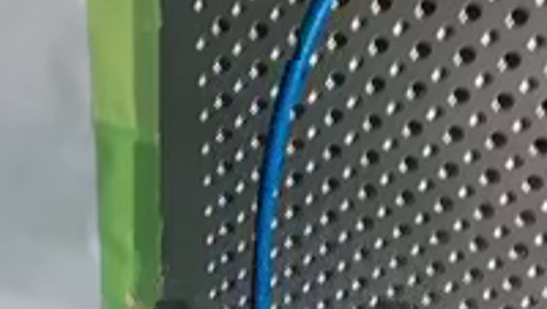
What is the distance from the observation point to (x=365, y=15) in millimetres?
392

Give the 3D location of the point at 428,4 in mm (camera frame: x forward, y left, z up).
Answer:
(384, -70, 68)

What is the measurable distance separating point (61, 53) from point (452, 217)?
0.750ft

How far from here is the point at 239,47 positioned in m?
0.425

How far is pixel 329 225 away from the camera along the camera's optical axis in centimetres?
45.1

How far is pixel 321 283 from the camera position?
0.470 meters

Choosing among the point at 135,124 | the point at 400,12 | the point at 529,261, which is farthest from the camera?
the point at 135,124

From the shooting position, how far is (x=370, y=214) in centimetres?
43.9

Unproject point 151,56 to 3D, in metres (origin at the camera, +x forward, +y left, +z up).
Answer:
(0.439, 0.064, 0.051)

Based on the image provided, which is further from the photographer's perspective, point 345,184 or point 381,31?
point 345,184

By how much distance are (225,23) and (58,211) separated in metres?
0.177

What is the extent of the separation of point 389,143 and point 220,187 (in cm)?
10.1

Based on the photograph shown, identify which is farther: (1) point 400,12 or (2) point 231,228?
(2) point 231,228

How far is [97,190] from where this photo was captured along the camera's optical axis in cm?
49.4

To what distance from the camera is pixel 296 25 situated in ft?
1.330

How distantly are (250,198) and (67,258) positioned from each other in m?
0.146

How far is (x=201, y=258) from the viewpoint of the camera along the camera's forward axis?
0.491m

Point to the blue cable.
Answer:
(285,116)
